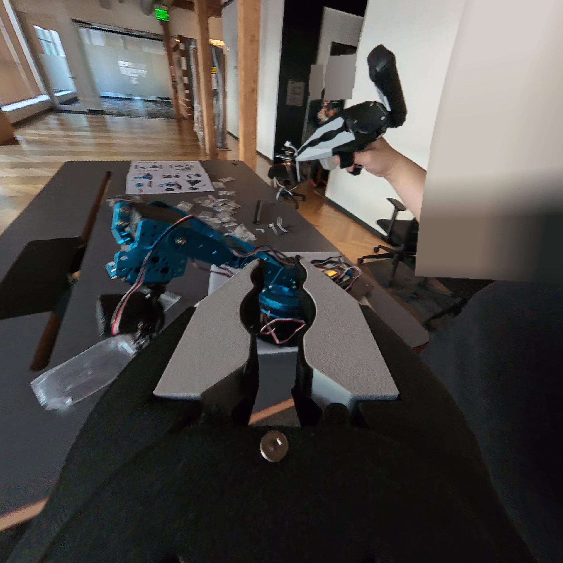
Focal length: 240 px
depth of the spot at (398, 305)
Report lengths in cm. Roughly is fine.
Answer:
48 centimeters
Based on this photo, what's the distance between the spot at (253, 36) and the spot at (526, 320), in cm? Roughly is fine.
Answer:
328 centimeters
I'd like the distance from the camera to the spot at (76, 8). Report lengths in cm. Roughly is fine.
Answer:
490 centimeters
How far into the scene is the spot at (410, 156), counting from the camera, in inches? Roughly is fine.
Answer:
98 inches
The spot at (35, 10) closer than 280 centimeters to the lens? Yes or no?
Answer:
no
